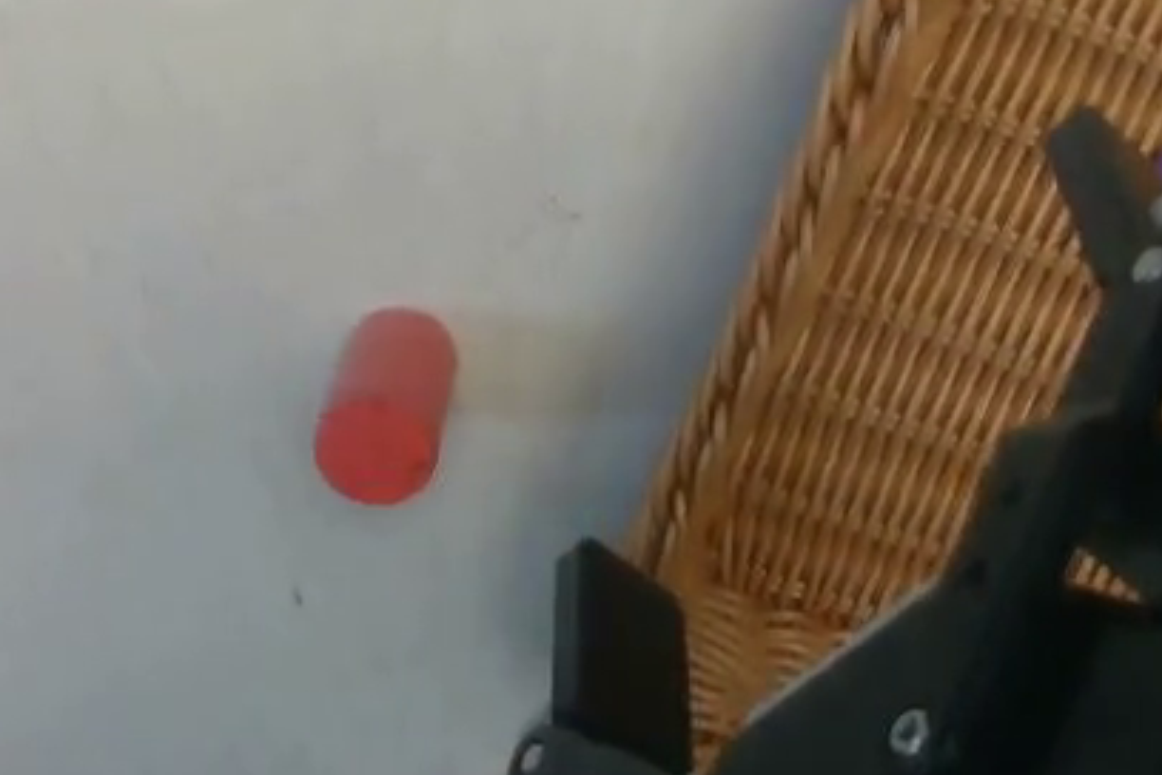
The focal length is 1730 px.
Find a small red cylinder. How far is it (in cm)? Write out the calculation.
Position in the image: (397, 371)
Opposite edges: (330, 393), (444, 418)
Apparent span = √((444 - 330)² + (418 - 393)²) = 117 px
Real span ≈ 2.7 cm
Distance = focal length · real span / apparent span = 1730 · 2.7 / 117 = 39.9 cm
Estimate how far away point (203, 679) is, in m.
0.509
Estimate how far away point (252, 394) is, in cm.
46.2
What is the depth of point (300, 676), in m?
0.507
